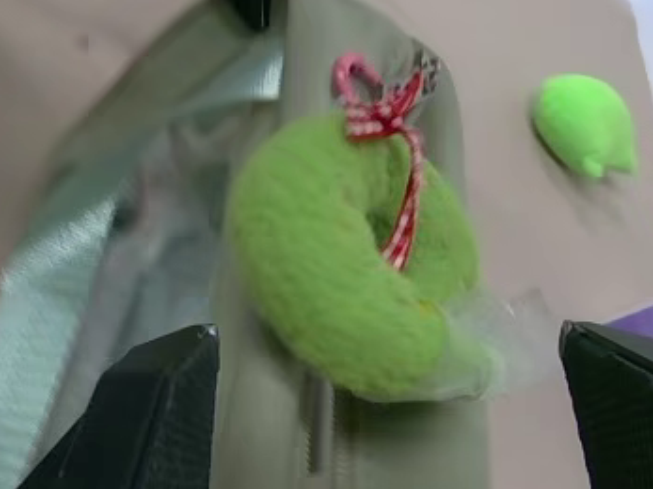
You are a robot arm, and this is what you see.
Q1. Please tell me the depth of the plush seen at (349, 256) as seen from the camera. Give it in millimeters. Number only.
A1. 130

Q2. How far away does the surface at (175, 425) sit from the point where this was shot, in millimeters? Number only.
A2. 77

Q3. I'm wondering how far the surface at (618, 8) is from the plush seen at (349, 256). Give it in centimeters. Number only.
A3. 83.1

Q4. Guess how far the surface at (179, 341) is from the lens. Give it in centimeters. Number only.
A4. 9.1

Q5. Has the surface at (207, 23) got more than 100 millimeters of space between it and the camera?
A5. yes

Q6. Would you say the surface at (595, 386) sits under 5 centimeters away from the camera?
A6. no

